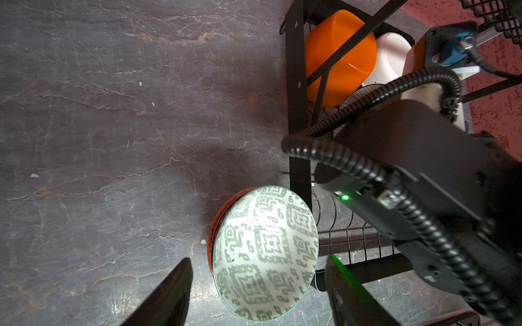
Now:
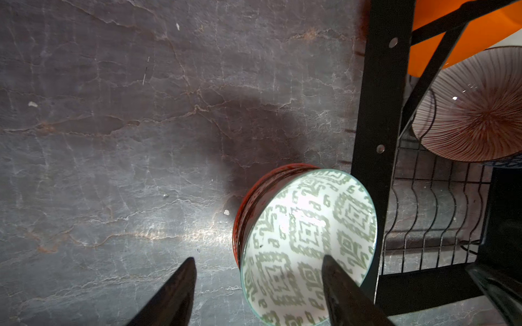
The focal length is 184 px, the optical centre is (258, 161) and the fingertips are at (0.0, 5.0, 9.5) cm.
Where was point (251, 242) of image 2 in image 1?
[224, 257]
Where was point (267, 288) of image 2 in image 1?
[241, 292]
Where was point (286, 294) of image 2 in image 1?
[258, 296]
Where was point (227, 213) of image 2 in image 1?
[204, 242]
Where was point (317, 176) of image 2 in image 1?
[263, 193]
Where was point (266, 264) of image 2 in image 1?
[239, 275]
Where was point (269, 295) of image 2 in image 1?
[242, 297]
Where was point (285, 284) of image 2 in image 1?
[257, 289]
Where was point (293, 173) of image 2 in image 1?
[247, 194]
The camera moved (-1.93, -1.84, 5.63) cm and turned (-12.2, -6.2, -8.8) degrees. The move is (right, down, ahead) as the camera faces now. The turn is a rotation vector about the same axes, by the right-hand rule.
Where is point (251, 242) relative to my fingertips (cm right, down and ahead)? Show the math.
In image 1: (224, 257)
Lens distortion: small
Without the rotation = (224, 257) rotated by (12.2, 6.2, 8.8) degrees = (236, 206)
Shift in y = 206 − 242 = -36 px
Pixels from centre = 206 − 161 = 45 px
Depth = (focal length × move down − pixels from centre × move ahead) ÷ shift = (184 × (-1.84) − 45 × 5.63) ÷ (-36) = (-338.56 − 253.35) ÷ (-36) = -591.91 ÷ (-36) = 16.4 cm
Right of the camera ≈ -0.6 cm
Down from the camera ≈ 6.8 cm
Offset = (right, down, depth) − fingertips = (-0.6, 6.8, 16.4) − (0.0, 5.0, 9.5) = (-0.6, 1.8, 6.9) cm
If I closed now, would that point be between the fingertips? no
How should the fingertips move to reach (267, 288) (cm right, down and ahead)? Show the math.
In image 1: (241, 292)
Lens distortion: small
Without the rotation = (241, 292) rotated by (12.2, 6.2, 8.8) degrees = (247, 237)
Shift in y = 237 − 288 = -51 px
Pixels from centre = 237 − 161 = 76 px
Depth = (focal length × move down − pixels from centre × move ahead) ÷ shift = (184 × (-1.84) − 76 × 5.63) ÷ (-51) = (-338.56 − 427.88) ÷ (-51) = -766.44 ÷ (-51) = 15.0 cm
Right of the camera ≈ 0.7 cm
Down from the camera ≈ 9.7 cm
Offset = (right, down, depth) − fingertips = (0.7, 9.7, 15.0) − (0.0, 5.0, 9.5) = (0.7, 4.7, 5.5) cm
If I closed now, would that point be between the fingertips? no
